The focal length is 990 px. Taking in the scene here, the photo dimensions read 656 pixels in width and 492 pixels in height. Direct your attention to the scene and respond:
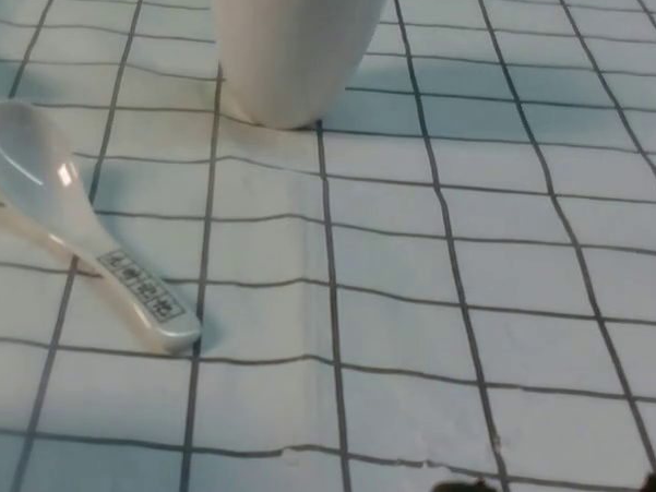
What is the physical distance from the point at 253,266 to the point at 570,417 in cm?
12.3

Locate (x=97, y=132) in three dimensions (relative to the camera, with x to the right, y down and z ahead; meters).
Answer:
(-0.102, -0.051, 0.434)

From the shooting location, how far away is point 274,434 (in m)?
0.308

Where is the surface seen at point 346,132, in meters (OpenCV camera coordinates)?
(0.008, -0.052, 0.461)

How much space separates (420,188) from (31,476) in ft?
0.711

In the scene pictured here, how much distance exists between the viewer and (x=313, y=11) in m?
0.405

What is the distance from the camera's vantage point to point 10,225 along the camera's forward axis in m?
0.373

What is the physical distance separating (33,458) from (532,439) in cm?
15.7

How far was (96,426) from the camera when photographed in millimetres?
299

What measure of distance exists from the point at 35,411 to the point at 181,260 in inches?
3.61

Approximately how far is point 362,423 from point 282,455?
0.100ft

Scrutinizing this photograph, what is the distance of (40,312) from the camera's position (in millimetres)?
337

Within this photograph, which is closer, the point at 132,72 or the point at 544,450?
the point at 544,450

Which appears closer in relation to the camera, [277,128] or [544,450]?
[544,450]

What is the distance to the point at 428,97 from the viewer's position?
0.498 meters

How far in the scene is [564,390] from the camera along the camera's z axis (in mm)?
345

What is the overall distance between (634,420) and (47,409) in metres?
0.191

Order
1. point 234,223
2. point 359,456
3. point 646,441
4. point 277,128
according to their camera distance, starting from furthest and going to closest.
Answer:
point 277,128 > point 234,223 > point 646,441 > point 359,456

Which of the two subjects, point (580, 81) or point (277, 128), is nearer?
point (277, 128)

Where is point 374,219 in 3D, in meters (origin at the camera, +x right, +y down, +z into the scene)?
(0.019, -0.011, 0.408)

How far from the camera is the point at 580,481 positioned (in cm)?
31.3

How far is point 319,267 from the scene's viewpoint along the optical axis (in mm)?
378

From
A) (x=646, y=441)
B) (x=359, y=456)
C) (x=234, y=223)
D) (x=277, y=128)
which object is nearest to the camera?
(x=359, y=456)
